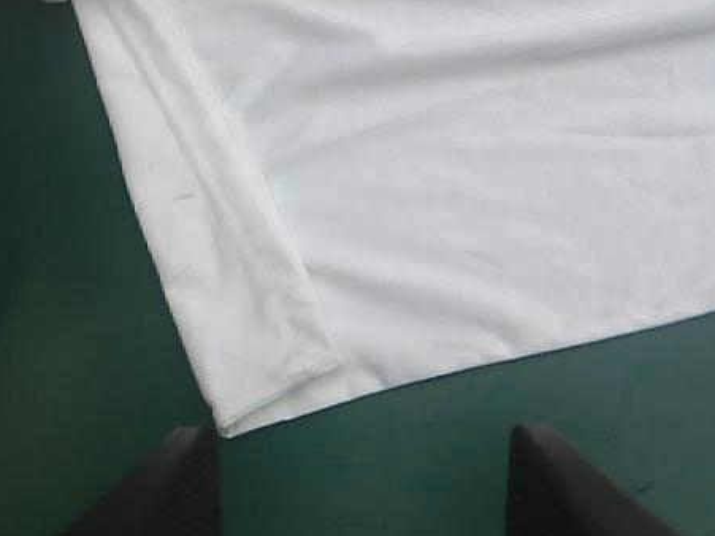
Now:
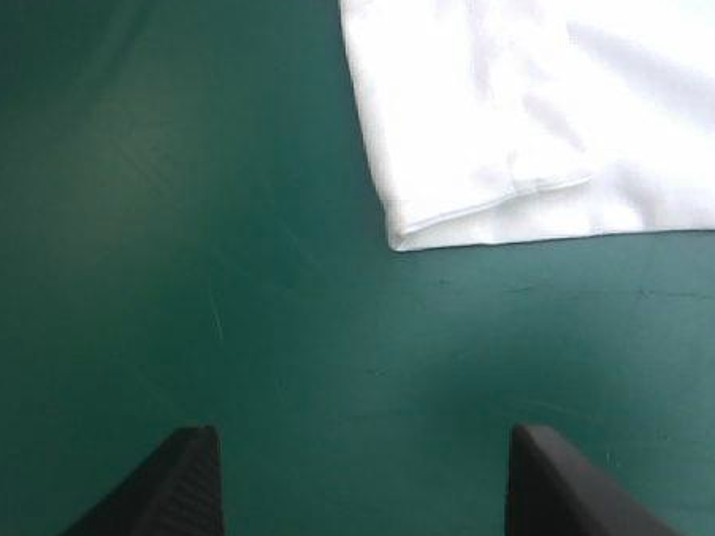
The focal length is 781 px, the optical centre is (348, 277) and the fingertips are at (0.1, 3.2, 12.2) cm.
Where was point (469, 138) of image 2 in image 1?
[258, 352]
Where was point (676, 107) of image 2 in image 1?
[383, 307]
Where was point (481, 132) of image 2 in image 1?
[264, 346]
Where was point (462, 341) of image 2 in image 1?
[283, 491]
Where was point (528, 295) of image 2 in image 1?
[321, 449]
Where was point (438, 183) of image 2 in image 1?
[243, 386]
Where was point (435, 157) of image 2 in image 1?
[238, 369]
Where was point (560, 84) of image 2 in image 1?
[308, 306]
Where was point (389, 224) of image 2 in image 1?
[216, 421]
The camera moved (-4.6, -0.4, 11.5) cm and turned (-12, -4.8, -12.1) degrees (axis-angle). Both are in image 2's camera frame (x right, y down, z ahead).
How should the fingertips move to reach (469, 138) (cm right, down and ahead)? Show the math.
Same point in image 1: (258, 352)
Lens distortion: small
With the camera's turn undone = (258, 352) rotated by (12, 4.8, 12.1) degrees = (327, 175)
Disparity in x = 327 − 469 = -142 px
Pixels from centre = 327 − 348 = -21 px
Depth = (focal length × move right − pixels from centre × move ahead) ÷ disparity = (781 × (-4.6) − (-21) × 11.5) ÷ (-142) = (-3592.6 − (-241.5)) ÷ (-142) = -3351.1 ÷ (-142) = 23.6 cm
Right of the camera = (x − centre x) × depth ÷ focal length = (469 − 348) × 23.6 ÷ 781 = 3.7 cm
Down from the camera = (y − centre y) × depth ÷ focal length = (138 − 277) × 23.6 ÷ 781 = -4.2 cm
From the fingertips = (right, down, depth) − fingertips = (3.7, -4.2, 23.6) − (0.1, 3.2, 12.2) = (3.6, -7.4, 11.4) cm
Between the fingers? no
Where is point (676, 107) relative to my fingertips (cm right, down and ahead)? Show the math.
Same point in image 1: (383, 307)
Lens distortion: small
With the camera's turn undone = (383, 307) rotated by (12, 4.8, 12.1) degrees = (460, 157)
Disparity in x = 460 − 676 = -216 px
Pixels from centre = 460 − 348 = 112 px
Depth = (focal length × move right − pixels from centre × move ahead) ÷ disparity = (781 × (-4.6) − 112 × 11.5) ÷ (-216) = (-3592.6 − 1288) ÷ (-216) = -4880.6 ÷ (-216) = 22.6 cm
Right of the camera = (x − centre x) × depth ÷ focal length = (676 − 348) × 22.6 ÷ 781 = 9.5 cm
Down from the camera = (y − centre y) × depth ÷ focal length = (107 − 277) × 22.6 ÷ 781 = -4.9 cm
From the fingertips = (right, down, depth) − fingertips = (9.5, -4.9, 22.6) − (0.1, 3.2, 12.2) = (9.4, -8.1, 10.4) cm
Between the fingers? no
